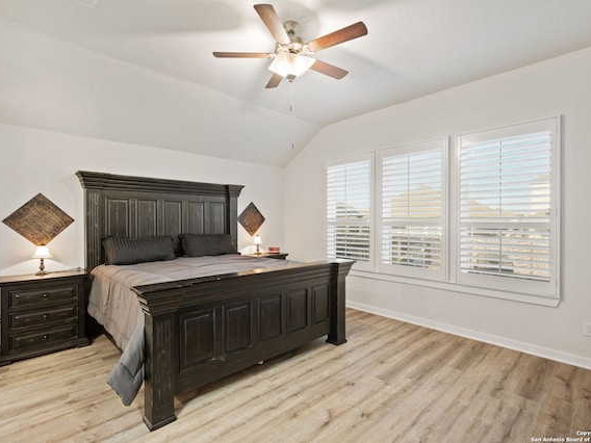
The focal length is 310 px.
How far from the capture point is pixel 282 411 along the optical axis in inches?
84.6

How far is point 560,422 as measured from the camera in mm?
2084

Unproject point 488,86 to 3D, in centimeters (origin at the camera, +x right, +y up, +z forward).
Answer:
(212, 148, 347)

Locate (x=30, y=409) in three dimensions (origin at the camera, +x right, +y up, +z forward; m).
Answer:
(-1.87, -1.33, 2.13)

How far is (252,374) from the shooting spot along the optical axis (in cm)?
264

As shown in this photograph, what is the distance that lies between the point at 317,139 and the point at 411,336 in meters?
3.33

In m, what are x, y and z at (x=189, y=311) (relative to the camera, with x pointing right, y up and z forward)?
(-0.76, -0.64, 2.19)

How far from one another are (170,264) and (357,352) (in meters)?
2.22

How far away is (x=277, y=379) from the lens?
2580 millimetres

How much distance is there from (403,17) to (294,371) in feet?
9.93

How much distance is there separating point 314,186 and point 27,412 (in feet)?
14.4

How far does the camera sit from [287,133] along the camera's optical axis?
16.4 ft

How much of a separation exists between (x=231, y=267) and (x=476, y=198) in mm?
2794

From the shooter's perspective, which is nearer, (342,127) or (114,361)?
(114,361)

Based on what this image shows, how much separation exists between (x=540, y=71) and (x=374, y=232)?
2492 mm

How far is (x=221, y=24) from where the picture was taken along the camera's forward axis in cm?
245

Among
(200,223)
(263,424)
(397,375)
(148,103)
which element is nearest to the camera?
(263,424)

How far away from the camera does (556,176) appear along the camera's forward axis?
3.03m

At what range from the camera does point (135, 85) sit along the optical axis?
3.29 metres

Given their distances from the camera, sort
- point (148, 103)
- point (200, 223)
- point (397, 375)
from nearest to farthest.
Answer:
point (397, 375), point (148, 103), point (200, 223)

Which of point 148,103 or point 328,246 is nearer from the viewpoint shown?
point 148,103

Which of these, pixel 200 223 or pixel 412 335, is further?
pixel 200 223

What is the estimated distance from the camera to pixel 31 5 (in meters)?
2.20
